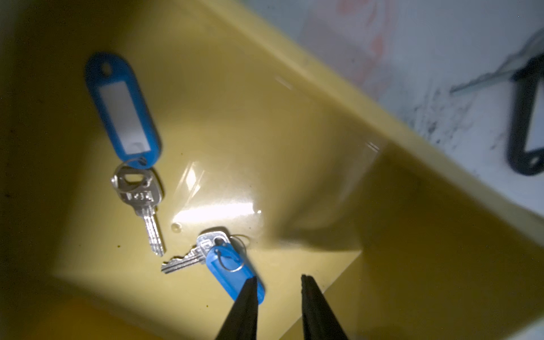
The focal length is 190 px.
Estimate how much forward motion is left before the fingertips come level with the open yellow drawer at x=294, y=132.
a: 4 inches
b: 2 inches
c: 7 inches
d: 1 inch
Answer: d
